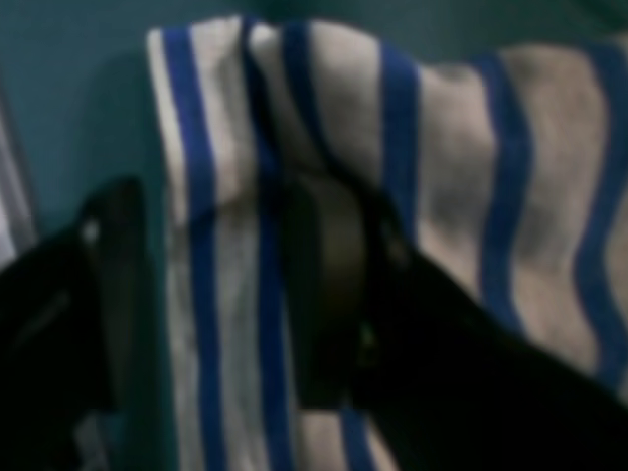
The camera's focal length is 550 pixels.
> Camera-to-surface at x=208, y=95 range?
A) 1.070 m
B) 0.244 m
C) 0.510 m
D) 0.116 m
D
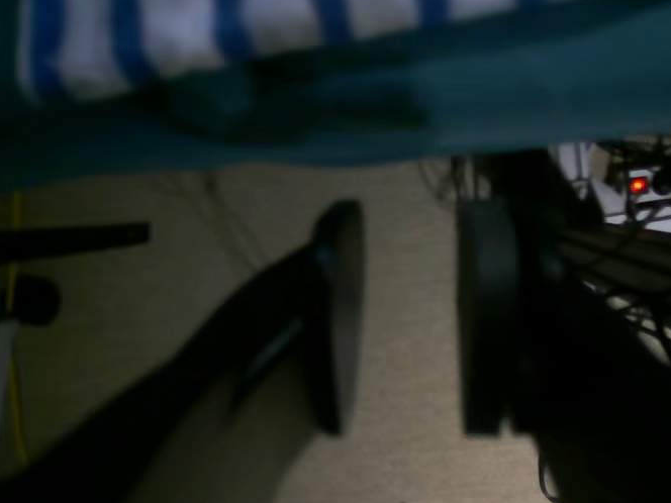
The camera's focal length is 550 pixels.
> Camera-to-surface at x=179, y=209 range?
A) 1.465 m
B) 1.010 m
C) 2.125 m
B
